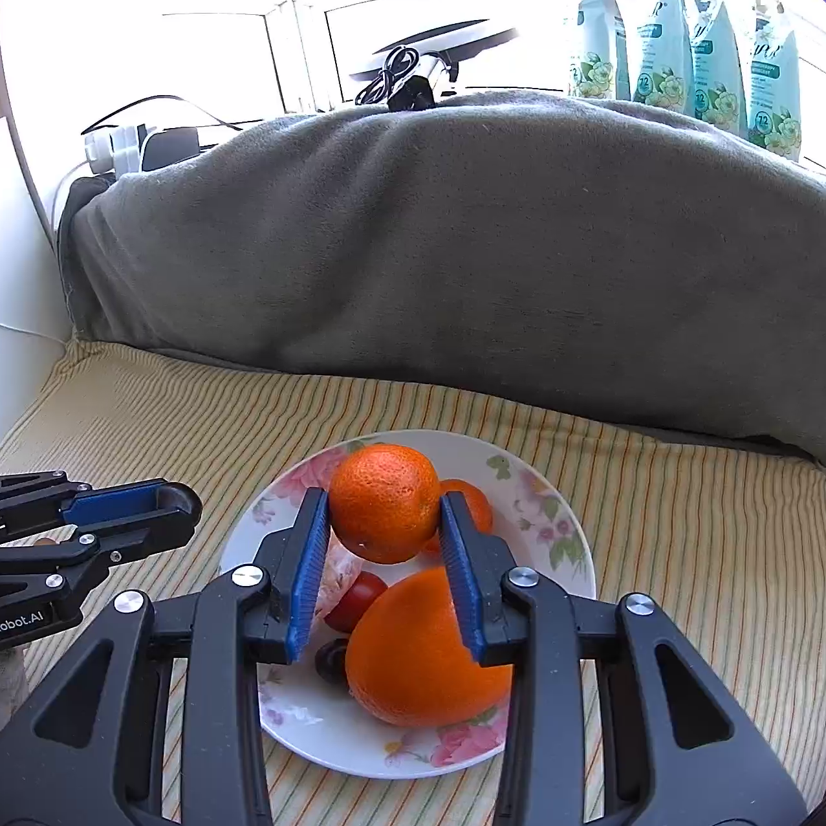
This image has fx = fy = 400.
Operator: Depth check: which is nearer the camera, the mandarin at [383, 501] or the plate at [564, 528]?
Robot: mandarin
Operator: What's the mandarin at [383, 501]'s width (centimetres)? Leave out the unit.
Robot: 3
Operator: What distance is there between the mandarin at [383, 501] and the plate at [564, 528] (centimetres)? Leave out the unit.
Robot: 11
